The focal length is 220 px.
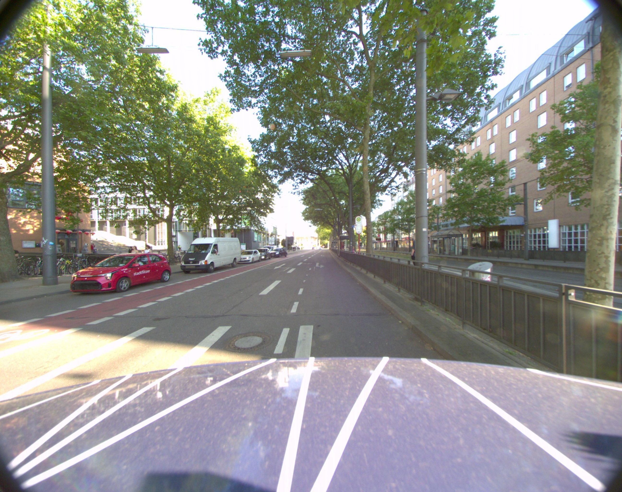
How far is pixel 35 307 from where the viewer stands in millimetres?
7023

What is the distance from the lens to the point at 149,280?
9754 mm

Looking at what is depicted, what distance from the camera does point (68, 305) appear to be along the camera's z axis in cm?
712

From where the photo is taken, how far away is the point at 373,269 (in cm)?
924

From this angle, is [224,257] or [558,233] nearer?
[224,257]

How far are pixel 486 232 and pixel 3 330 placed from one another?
167 feet

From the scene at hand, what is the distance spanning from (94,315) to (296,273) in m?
9.25

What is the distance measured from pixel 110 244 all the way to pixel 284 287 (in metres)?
59.5

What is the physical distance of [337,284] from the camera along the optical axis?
951cm

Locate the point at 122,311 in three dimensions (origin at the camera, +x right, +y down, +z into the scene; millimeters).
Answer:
(-5445, 1798, 6285)

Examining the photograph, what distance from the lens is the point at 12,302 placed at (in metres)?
7.24

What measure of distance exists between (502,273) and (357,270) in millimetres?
8732

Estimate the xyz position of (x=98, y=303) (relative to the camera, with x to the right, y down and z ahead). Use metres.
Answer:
(-7.10, 1.83, 7.27)

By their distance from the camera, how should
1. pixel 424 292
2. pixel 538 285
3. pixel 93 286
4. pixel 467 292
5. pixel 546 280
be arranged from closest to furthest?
pixel 467 292 < pixel 424 292 < pixel 93 286 < pixel 538 285 < pixel 546 280

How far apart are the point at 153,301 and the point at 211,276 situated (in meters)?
6.32

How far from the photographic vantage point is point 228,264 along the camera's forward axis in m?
17.5

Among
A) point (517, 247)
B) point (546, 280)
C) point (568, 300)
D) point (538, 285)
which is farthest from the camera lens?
point (517, 247)

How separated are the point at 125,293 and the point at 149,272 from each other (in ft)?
4.65

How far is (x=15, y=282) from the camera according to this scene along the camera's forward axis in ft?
34.8

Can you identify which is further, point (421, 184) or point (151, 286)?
point (151, 286)

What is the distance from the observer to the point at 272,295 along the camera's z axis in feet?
25.0

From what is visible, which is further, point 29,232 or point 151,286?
point 29,232

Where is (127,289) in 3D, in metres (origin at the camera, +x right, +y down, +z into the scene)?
(-7.25, 1.62, 8.58)
